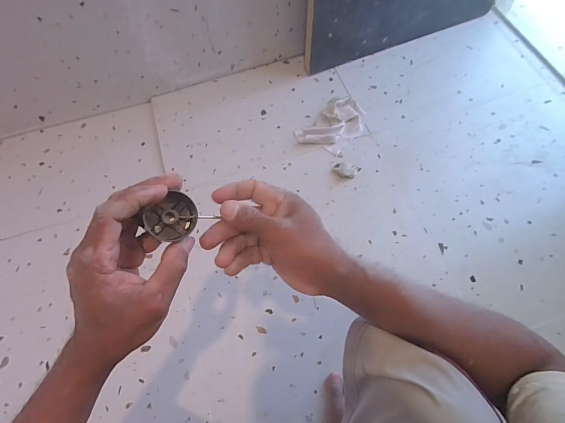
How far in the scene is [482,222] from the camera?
31.51 inches

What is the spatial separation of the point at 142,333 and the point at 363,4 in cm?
96.9

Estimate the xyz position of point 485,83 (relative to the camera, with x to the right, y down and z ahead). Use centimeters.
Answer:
(62.0, -39.0, 98.4)

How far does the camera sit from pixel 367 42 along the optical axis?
39.22 inches

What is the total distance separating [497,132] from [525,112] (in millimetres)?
115

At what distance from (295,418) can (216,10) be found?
0.997 metres

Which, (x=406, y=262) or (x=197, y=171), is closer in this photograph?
(x=406, y=262)

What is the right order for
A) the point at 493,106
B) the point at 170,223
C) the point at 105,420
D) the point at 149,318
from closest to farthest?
the point at 149,318 < the point at 170,223 < the point at 105,420 < the point at 493,106

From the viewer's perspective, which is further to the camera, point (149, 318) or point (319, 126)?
point (319, 126)

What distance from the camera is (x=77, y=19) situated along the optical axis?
0.780 m

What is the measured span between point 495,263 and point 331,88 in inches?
26.10

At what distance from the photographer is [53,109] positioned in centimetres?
96.0

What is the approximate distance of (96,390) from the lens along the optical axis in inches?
10.52

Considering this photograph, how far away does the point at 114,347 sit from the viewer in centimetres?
23.8

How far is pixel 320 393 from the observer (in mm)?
656

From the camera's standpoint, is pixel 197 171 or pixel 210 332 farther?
pixel 197 171

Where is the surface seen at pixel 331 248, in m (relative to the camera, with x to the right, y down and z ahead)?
(0.043, 0.032, 0.280)

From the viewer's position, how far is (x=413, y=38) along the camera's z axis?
3.486 feet

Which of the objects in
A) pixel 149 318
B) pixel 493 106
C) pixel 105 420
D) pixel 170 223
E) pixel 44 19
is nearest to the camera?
pixel 149 318

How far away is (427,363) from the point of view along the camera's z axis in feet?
0.977

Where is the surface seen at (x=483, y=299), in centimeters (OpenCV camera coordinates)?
(45.7, 20.0, 73.5)

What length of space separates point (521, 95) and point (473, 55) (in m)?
0.204

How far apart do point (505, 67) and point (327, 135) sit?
24.64 inches
